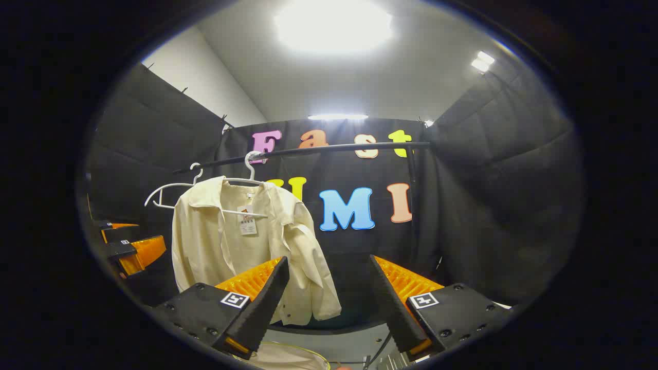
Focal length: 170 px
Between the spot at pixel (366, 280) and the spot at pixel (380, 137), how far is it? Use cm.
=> 113.7
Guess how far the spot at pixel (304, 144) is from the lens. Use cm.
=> 119.4
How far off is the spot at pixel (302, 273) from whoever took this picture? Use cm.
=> 42.2
